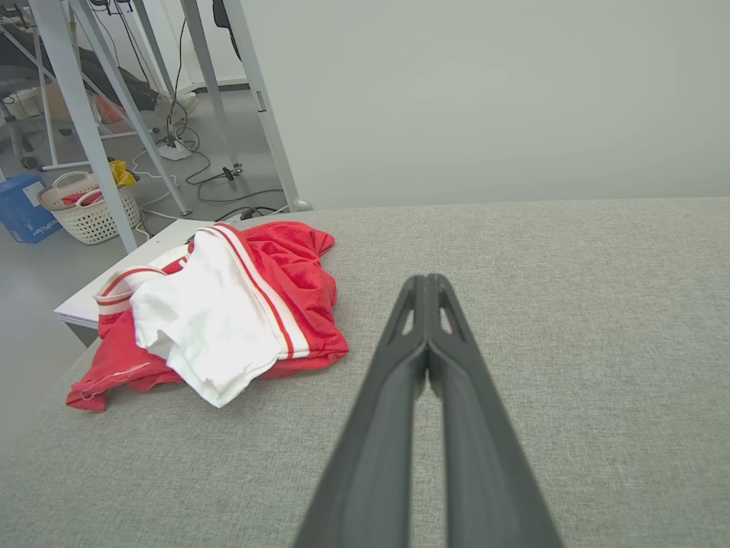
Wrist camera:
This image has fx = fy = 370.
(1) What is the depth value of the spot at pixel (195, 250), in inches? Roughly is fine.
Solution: 13 inches.
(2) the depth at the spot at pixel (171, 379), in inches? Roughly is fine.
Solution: 11 inches.
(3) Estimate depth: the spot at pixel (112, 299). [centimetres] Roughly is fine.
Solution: 33 centimetres.
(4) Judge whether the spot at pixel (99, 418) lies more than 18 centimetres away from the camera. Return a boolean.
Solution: True
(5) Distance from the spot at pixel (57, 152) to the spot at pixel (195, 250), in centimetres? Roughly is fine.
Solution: 241 centimetres.
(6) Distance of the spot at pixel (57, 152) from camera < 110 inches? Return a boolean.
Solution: True
